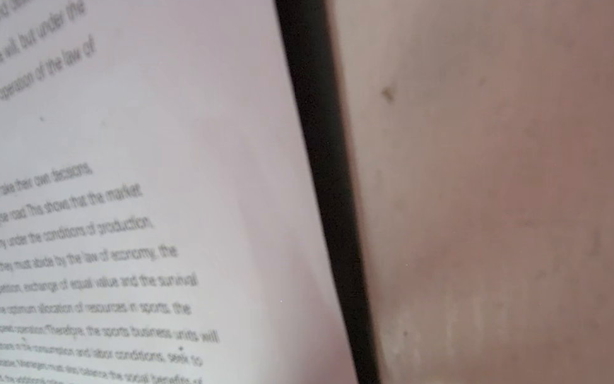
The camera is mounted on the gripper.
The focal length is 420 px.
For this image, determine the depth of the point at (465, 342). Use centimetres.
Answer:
It's roughly 7.2 centimetres from the lens.
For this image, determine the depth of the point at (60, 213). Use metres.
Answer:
0.104 metres from the camera.
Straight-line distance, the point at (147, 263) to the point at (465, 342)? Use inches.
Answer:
Roughly 2.7 inches.
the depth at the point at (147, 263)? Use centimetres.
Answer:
Roughly 9.6 centimetres.
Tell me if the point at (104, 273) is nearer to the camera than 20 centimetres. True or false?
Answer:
true
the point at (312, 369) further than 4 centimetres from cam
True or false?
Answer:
true
